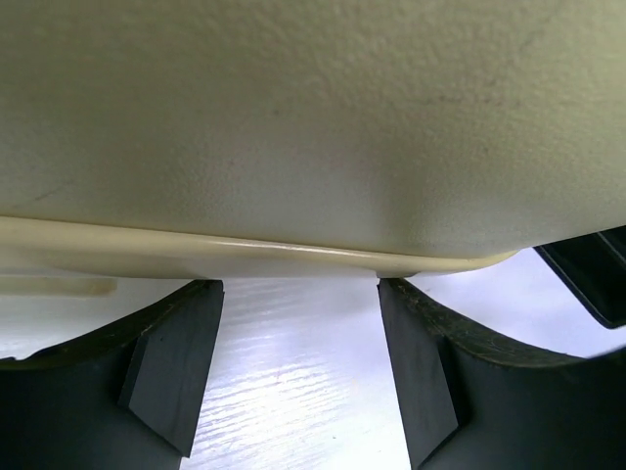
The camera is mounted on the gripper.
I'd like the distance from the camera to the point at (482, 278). 33.9 centimetres
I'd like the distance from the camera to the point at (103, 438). 6.9 centimetres
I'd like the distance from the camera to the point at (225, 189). 6.6 centimetres
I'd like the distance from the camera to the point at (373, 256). 10.4 centimetres
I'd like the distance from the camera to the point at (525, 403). 5.0 centimetres
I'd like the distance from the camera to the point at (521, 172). 6.9 centimetres
